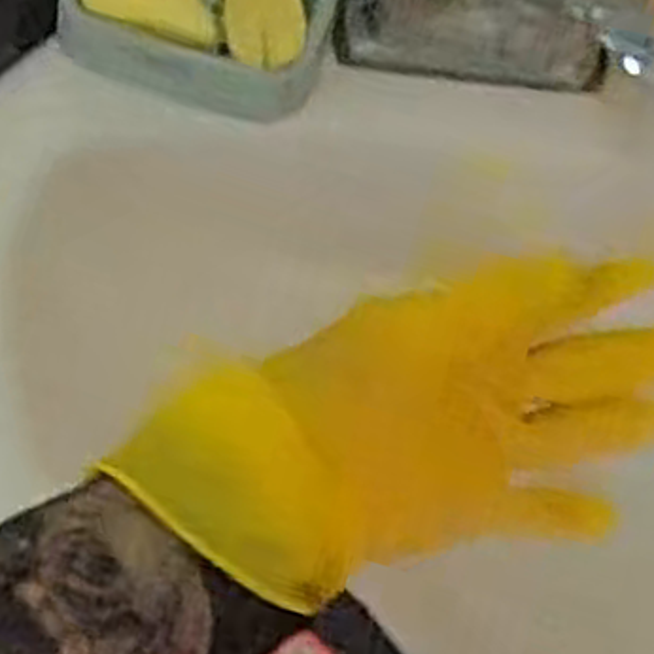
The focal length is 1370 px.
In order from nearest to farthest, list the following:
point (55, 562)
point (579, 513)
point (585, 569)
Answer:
point (55, 562) < point (579, 513) < point (585, 569)

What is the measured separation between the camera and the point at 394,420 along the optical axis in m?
0.424

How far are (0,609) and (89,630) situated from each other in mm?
24

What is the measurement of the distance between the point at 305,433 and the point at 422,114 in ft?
0.871

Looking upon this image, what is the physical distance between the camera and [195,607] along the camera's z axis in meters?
0.381

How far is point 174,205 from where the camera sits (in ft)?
1.993

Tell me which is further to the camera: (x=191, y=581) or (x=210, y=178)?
(x=210, y=178)

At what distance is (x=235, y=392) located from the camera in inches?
16.13

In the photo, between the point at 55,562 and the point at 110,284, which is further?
the point at 110,284

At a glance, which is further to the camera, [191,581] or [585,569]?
[585,569]

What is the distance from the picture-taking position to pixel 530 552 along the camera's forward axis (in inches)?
23.51

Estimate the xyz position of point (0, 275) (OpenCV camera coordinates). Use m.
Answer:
(-0.144, -0.023, 0.594)

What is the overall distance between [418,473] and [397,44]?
275 mm

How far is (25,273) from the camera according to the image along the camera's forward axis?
596mm

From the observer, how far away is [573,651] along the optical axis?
0.588m

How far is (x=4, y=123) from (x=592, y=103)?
27.7cm

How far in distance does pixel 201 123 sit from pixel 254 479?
25.7 centimetres

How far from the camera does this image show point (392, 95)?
0.642 m

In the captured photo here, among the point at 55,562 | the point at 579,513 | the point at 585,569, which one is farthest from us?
the point at 585,569

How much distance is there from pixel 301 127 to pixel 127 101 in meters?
0.080

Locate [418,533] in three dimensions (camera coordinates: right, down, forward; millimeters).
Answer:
(29, 67, 450)

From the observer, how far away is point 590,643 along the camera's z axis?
0.589 m

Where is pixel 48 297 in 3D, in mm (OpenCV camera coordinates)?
(-123, -13, 596)
